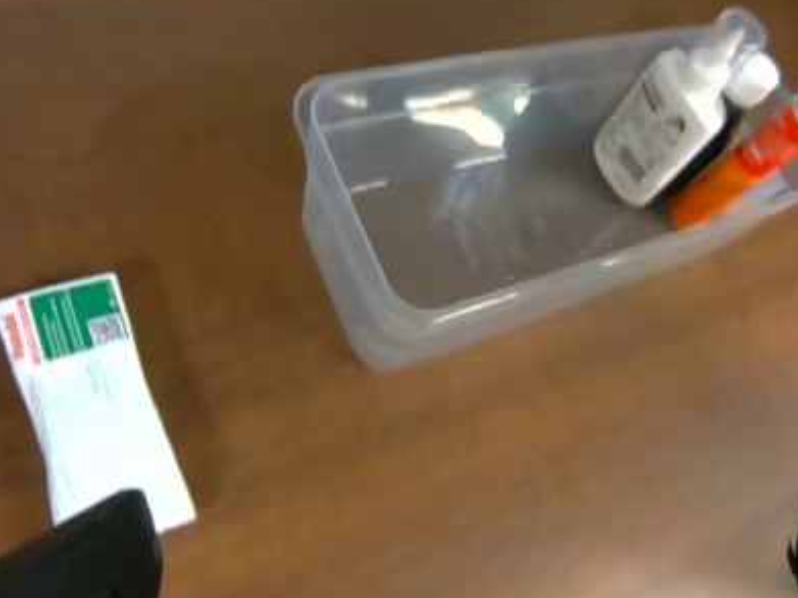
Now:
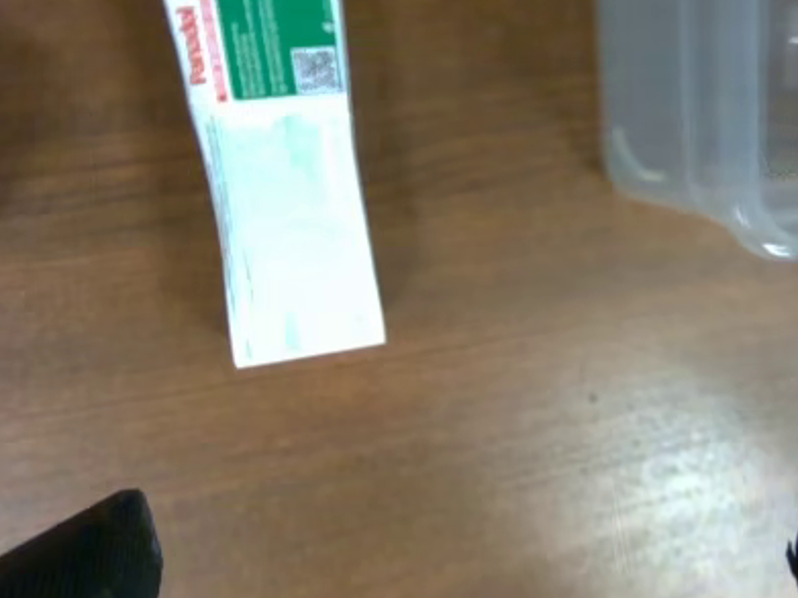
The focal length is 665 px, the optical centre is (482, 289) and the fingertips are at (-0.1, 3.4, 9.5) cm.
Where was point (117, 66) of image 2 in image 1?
out of view
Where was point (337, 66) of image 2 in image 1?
[123, 324]
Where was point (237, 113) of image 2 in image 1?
[50, 369]
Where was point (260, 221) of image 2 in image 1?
[75, 438]
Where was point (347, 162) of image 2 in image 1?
[138, 382]
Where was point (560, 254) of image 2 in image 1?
[342, 426]
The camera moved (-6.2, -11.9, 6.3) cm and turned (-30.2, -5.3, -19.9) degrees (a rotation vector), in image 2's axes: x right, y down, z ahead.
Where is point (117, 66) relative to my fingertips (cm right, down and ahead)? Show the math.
Match in image 1: out of view, so can't triangulate
Estimated depth: about 21.6 cm
Right of the camera: about -12.0 cm
Down from the camera: about -7.3 cm
From the fingertips = (right, down, depth) - fingertips = (-12.0, -7.3, 21.6) - (-0.1, 3.4, 9.5) = (-11.9, -10.7, 12.1) cm
Would closing now pinch that exact spot? no
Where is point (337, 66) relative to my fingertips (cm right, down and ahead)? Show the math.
Match in image 1: (123, 324)
Lens distortion: small
Corrected for the turn = (123, 324) rotated by (30.2, 5.3, 19.9) degrees = (222, -177)
Shift in y = -177 - 66 = -243 px
Pixels from centre = -177 - 289 = -466 px
Depth = (focal length * move down - pixels from centre * move ahead) / shift = (665 * (-11.9) - (-466) * 6.3) / (-243) = (-7913.5 - (-2935.8)) / (-243) = -4977.7 / (-243) = 20.5 cm
Right of the camera = (x - centre x) * depth / focal length = (337 - 482) * 20.5 / 665 = -4.5 cm
Down from the camera = (y - centre y) * depth / focal length = (66 - 289) * 20.5 / 665 = -6.9 cm
From the fingertips = (right, down, depth) - fingertips = (-4.5, -6.9, 20.5) - (-0.1, 3.4, 9.5) = (-4.4, -10.3, 11.0) cm
Would closing now pinch that exact spot? no
